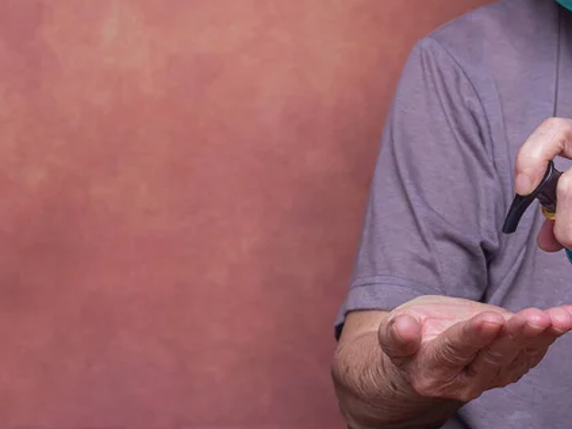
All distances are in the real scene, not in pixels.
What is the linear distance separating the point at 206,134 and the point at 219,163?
5cm

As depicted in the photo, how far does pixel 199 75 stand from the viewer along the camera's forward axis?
1626 millimetres

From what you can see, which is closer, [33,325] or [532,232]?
[532,232]

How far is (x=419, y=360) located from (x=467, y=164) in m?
0.44

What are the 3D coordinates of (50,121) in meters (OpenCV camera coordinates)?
(-0.37, -0.15, 1.62)

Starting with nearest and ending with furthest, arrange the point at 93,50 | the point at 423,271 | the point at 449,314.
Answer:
the point at 449,314, the point at 423,271, the point at 93,50

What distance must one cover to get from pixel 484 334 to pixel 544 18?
67cm

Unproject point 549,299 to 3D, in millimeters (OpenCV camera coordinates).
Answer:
(311, 100, 1187)

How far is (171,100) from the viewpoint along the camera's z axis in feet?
5.32

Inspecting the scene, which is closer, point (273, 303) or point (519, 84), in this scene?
point (519, 84)

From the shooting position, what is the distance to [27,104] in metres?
1.61

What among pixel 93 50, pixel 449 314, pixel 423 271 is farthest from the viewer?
pixel 93 50

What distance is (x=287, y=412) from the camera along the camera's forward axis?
1689 mm

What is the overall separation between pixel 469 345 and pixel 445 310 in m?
0.12

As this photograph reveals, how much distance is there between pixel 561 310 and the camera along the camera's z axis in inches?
28.7

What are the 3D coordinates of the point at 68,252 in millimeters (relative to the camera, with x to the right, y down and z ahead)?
(-349, 61, 1632)

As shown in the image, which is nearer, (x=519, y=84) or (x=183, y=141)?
(x=519, y=84)

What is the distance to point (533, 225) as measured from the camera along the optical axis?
1.19 metres

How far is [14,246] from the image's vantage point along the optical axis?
1.63m

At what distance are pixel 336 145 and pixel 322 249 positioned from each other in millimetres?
172

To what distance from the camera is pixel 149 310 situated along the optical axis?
1644 millimetres

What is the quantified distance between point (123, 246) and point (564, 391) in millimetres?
761

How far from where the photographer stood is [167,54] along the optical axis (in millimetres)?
1618
